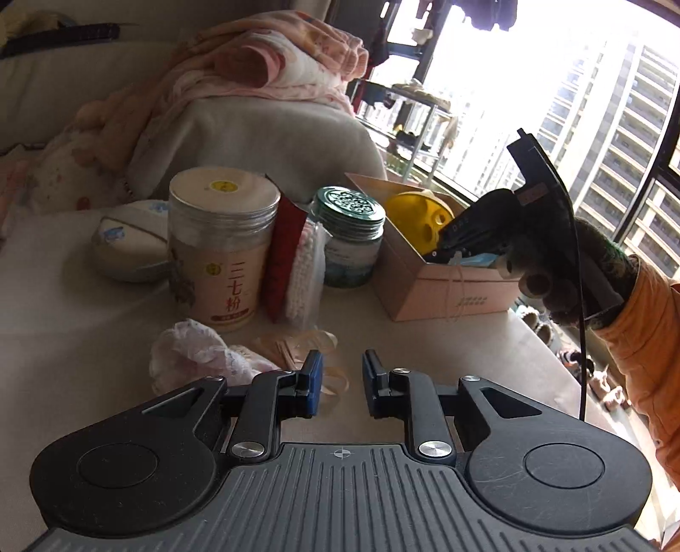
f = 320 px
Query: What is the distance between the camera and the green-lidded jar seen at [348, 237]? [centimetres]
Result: 26.2 centimetres
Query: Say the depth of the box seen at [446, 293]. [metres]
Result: 0.296 metres
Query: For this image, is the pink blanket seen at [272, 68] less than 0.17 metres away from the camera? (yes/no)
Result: no
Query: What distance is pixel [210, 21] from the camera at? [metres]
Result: 0.740 metres
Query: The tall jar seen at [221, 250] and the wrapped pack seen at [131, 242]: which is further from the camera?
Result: the wrapped pack
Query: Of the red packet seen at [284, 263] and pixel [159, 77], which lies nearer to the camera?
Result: the red packet seen at [284, 263]
